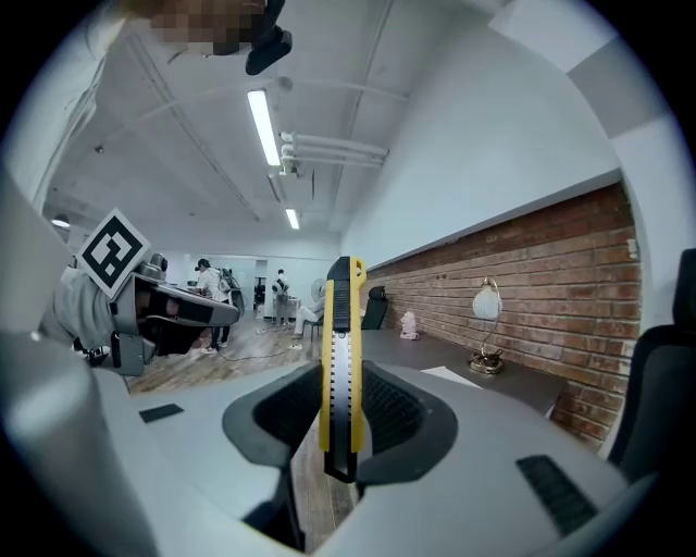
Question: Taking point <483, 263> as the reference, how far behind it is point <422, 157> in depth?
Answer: Roughly 323 mm farther from the camera.

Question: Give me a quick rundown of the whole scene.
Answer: A gripper holds a yellow and black utility knife upright between its dark pads. Behind it there's a large white room with tube lights on the ceiling, a few people in the background and a dark-topped surface along a brick wall. Another device with a black and white marker is on the left.

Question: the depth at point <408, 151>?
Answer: The camera is 1280 mm from point <408, 151>.

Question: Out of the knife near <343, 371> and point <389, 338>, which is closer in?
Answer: Closer: the knife near <343, 371>

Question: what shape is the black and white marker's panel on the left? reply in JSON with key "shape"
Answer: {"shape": "square"}

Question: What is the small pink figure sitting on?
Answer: It's on a dark grey tabletop next to the brick wall.

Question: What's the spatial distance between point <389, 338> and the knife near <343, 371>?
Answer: 1081 mm

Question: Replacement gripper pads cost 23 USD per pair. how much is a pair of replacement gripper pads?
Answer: 23 USD

